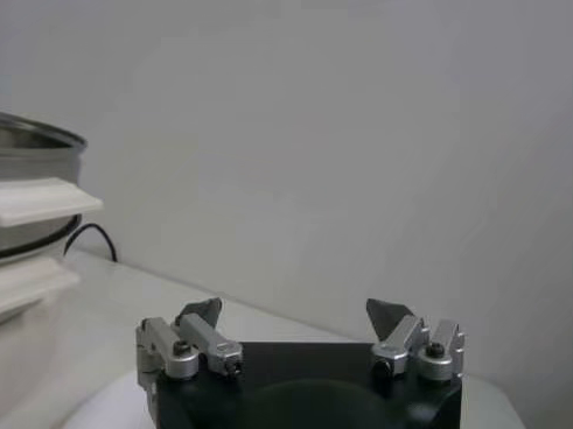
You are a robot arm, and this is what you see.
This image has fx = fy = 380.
What's the camera's distance to the surface at column 504, row 51? Answer: 45.5 cm
Depth reading at the surface at column 170, row 100? Answer: 57.9 cm
Say how far the surface at column 563, row 117 is from the surface at column 504, row 51. Answer: 10.2 cm
Tell me which of the surface at column 494, row 241 and the surface at column 172, row 265 sits nearer to the lens. Answer: the surface at column 494, row 241
